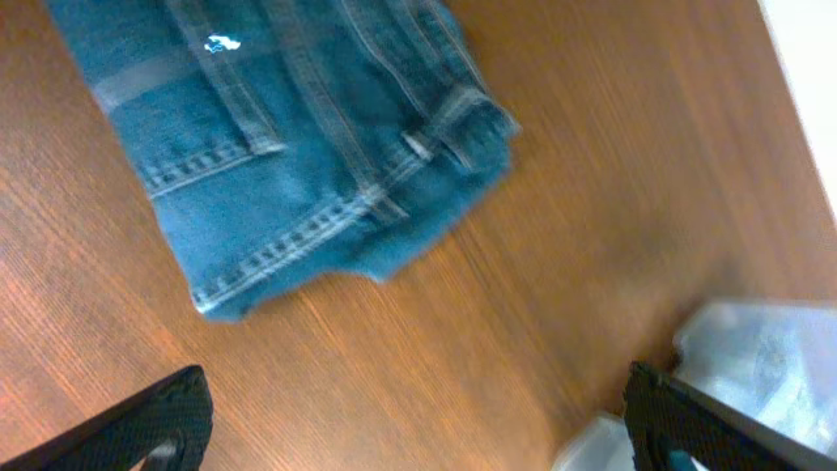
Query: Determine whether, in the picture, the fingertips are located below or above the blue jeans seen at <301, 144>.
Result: below
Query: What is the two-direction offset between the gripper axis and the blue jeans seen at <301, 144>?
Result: left 5.8 centimeters / up 2.0 centimeters
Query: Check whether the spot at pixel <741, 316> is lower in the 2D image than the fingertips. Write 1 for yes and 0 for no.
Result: 0
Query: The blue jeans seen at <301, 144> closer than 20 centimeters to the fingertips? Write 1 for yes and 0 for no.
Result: 1
